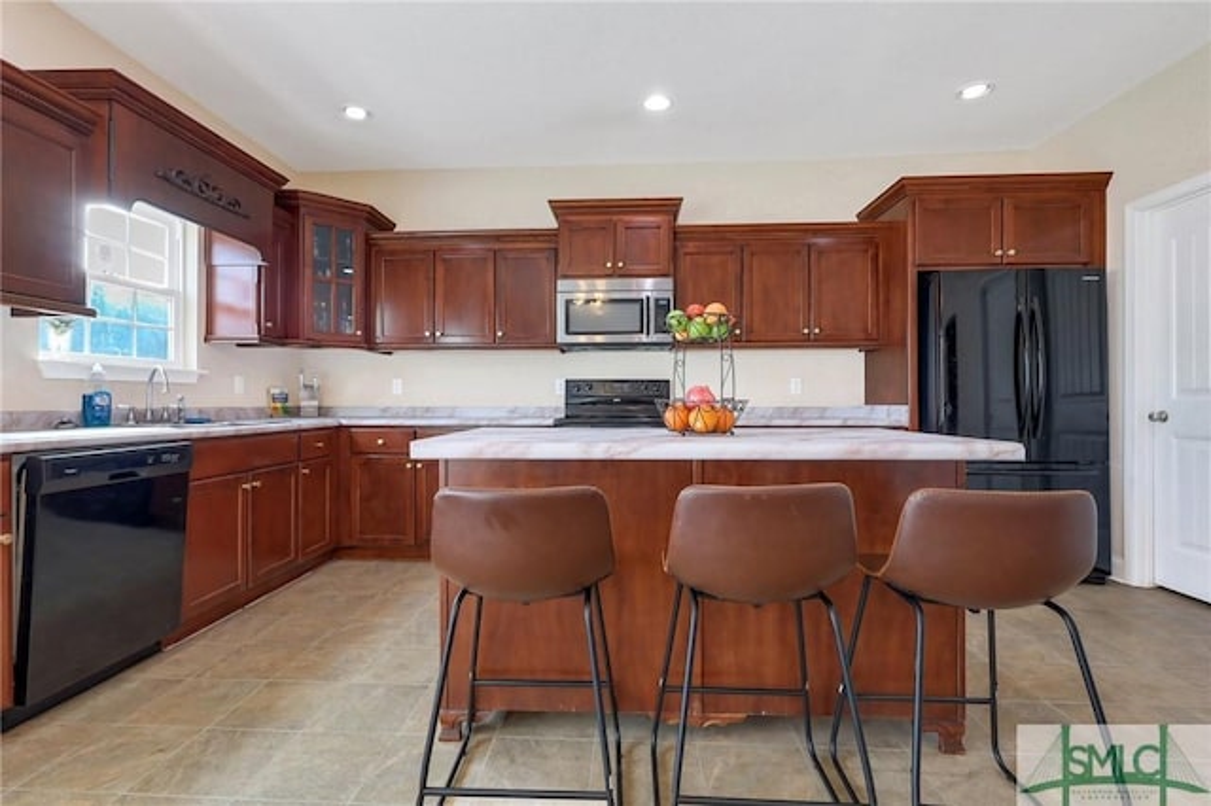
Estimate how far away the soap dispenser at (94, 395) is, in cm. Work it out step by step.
Endpoints: (96, 362), (96, 427)
Physical size ~ 28.1 cm
Size in pixels = 427 - 362 = 65 px
Focal length ~ 580 px
Depth = focal length * physical size / size in pixels = 580 * 28.1 / 65 = 250.7 cm
